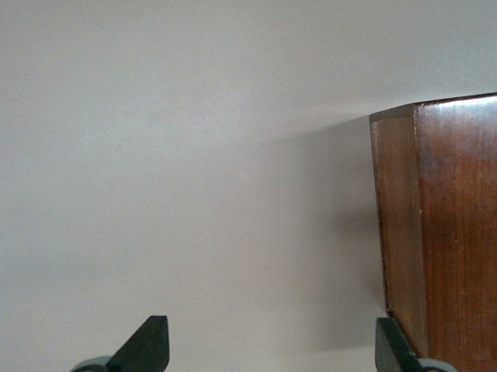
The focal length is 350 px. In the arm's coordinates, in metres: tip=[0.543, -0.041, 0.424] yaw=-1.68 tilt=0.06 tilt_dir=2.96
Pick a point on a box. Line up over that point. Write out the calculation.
Box: at (481, 236)
Spot straight below the gripper: (289, 202)
Gap right in the picture ≈ 0.215 m
Gap up in the picture ≈ -0.012 m
Picture right, in the arm's axes = (cos(yaw), sin(yaw)) = (cos(-1.68), sin(-1.68)) = (-0.109, -0.994)
Picture up, in the arm's axes = (-sin(yaw), cos(yaw)) = (0.994, -0.109)
Move = gap right · picture right + gap up · picture up = 0.215 · (-0.109, -0.994) + (-0.012) · (0.994, -0.109) = (-0.035, -0.212) m
Goal = tip + move = (0.543, -0.041) + (-0.035, -0.212) = (0.508, -0.253) m
Distance to move = √((-0.035)² + (-0.212)²) = 0.215 m
Lined up already (within 0.02 m)? 0.215 ≥ 0.02, so no
